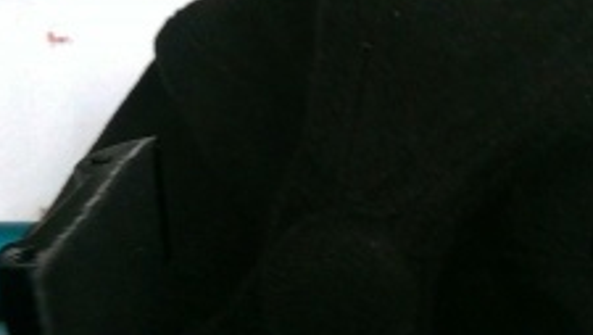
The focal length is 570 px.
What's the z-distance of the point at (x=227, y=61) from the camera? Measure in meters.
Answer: 0.164 meters
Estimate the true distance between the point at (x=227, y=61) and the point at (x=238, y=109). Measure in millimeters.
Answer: 20 millimeters
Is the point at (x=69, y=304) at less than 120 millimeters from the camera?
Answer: yes
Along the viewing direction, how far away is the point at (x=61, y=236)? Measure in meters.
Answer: 0.071 meters
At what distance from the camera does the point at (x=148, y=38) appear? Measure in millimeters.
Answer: 258 millimeters
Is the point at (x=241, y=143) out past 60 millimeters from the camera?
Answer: yes
